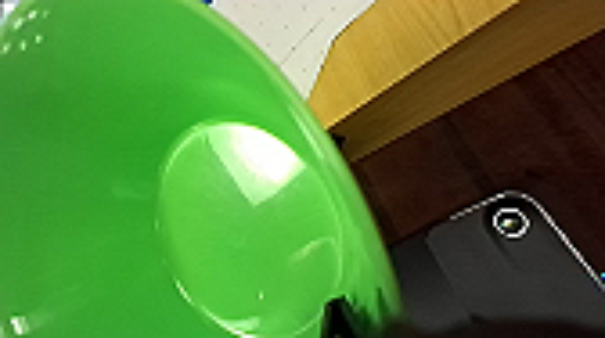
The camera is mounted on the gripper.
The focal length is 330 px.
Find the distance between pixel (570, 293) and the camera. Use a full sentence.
Along the camera's viewing axis, pixel (570, 293) is 21.1 in out.
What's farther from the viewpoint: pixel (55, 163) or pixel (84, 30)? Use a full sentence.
Comparing how far pixel (55, 163) and pixel (84, 30) are from the camera, the farther is pixel (55, 163).
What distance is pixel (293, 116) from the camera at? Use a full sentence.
The depth at pixel (293, 116) is 3.5 in.
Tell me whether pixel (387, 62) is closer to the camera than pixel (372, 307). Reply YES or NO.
NO.
